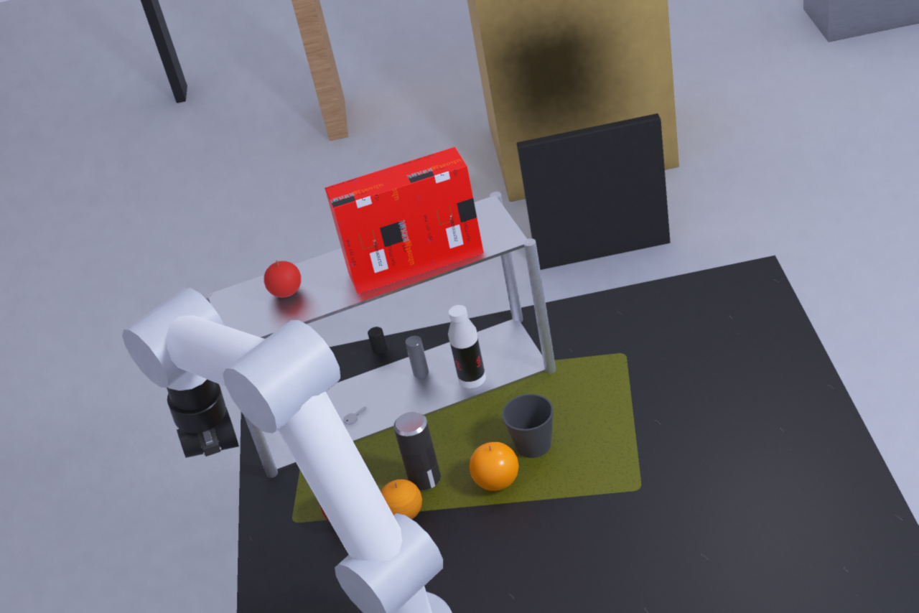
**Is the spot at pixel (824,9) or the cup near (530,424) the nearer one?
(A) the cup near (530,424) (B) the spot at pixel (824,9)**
A

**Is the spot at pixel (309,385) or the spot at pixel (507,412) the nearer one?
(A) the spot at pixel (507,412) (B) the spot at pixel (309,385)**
B

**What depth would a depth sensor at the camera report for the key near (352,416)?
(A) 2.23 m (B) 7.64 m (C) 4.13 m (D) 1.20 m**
A

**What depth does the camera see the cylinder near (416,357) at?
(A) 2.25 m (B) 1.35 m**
A

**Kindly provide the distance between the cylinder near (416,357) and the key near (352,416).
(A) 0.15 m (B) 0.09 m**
A

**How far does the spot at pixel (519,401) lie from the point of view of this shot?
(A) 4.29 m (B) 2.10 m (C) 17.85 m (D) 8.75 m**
B

